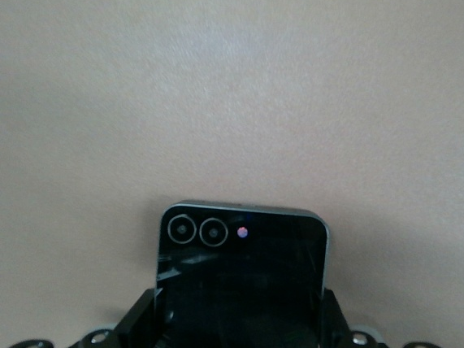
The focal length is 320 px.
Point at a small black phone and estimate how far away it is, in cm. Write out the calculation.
Location: (240, 267)
Edge pixels: (156, 290), (320, 300)
Apparent span = sqrt((320 - 156)^2 + (300 - 290)^2) = 164 px
True span: about 7.1 cm
Distance = focal length * true span / apparent span = 320 * 7.1 / 164 = 13.9 cm
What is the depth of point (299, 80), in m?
0.14
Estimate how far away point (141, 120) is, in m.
0.14
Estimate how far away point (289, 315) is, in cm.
13.7
